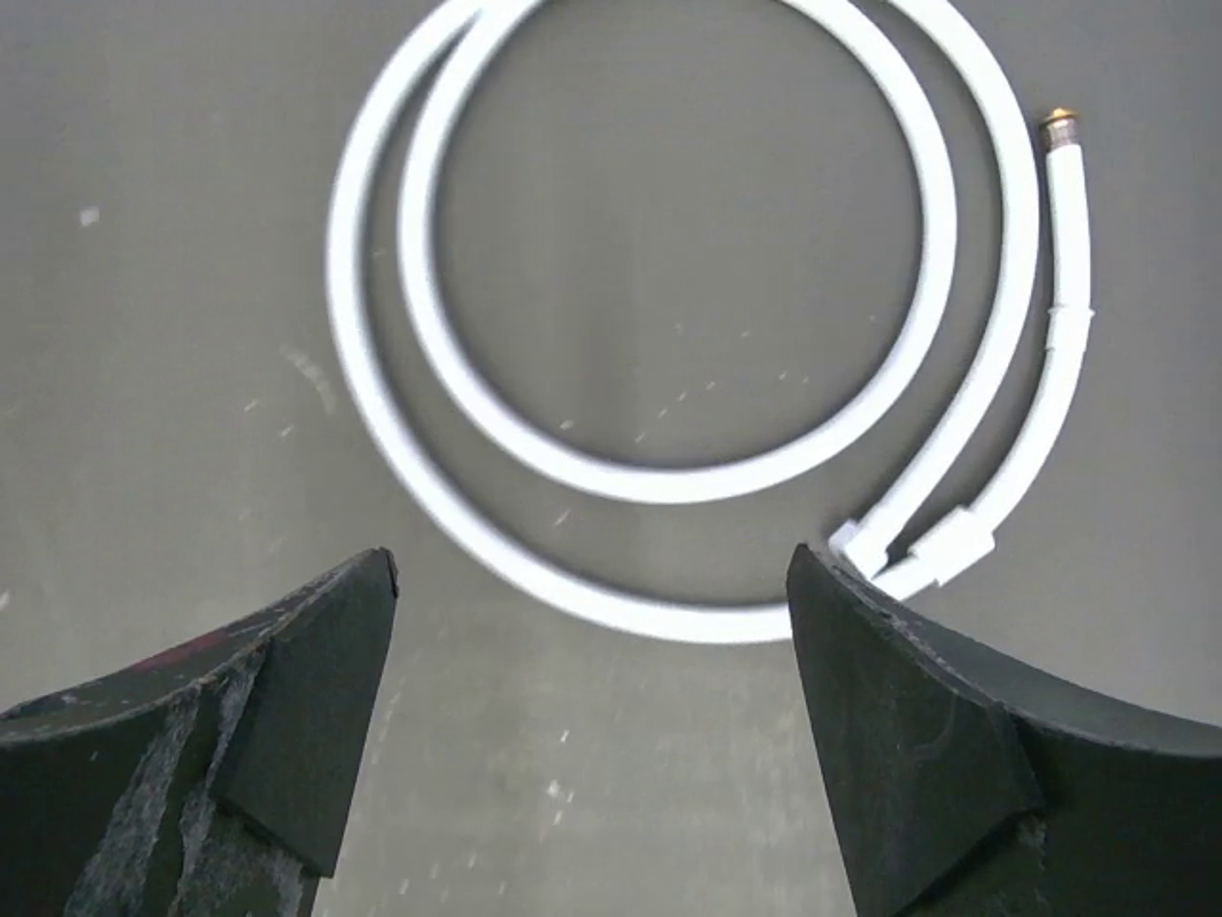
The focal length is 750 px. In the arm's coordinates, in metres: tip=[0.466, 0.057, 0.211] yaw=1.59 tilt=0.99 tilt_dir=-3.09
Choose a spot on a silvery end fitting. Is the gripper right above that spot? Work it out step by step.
Silvery end fitting: at (1056, 128)
Going straight down, the gripper lands at: (616, 557)
Offset right in the image ≈ 0.198 m
Offset up in the image ≈ 0.191 m
Image right, in the arm's axes = (cos(yaw), sin(yaw)) = (cos(1.59), sin(1.59)) = (-0.019, 1.000)
Image up, in the arm's axes = (-sin(yaw), cos(yaw)) = (-1.000, -0.019)
Move = offset right × image right + offset up × image up = 0.198 × (-0.019, 1.000) + 0.191 × (-1.000, -0.019) = (-0.195, 0.194) m
New position = tip + move = (0.466, 0.057) + (-0.195, 0.194) = (0.271, 0.251) m
Length of the move = √((-0.195)² + 0.194²) = 0.275 m
Lined up (within 0.02 m)? 0.275 ≥ 0.02, so no
